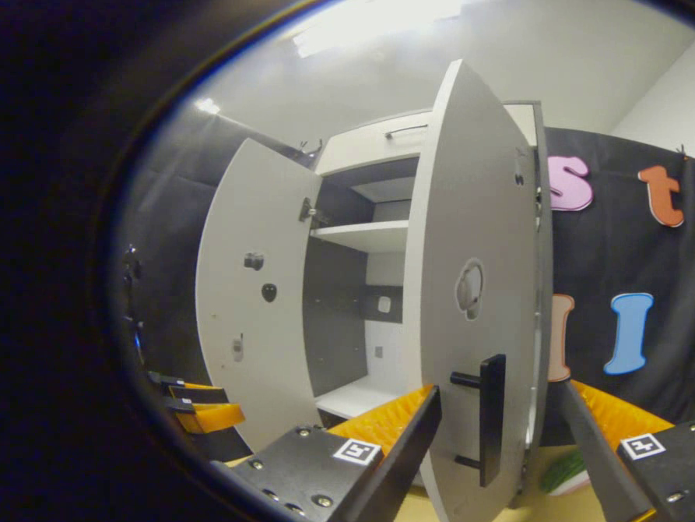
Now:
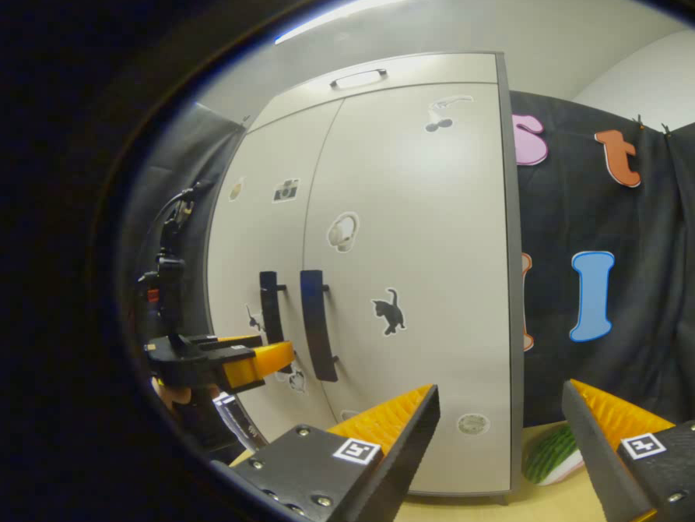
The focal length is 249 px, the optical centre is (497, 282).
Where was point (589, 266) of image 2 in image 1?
[628, 307]
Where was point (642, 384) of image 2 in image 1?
[671, 413]
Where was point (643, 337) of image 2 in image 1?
[675, 373]
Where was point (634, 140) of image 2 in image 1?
[678, 175]
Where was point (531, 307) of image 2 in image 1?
[570, 343]
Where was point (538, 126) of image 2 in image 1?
[583, 168]
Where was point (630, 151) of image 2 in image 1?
[673, 188]
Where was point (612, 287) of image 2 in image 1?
[649, 326]
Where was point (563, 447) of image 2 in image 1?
[578, 464]
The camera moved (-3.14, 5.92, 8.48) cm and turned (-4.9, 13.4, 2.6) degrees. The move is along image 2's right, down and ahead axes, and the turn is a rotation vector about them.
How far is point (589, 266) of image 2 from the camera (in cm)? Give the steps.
In image 1: (628, 307)
Lens distortion: too large to triangulate
Depth by eye: about 69.9 cm
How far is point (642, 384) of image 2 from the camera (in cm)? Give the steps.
In image 1: (671, 413)
Lens distortion: too large to triangulate
Depth by eye: about 75.3 cm
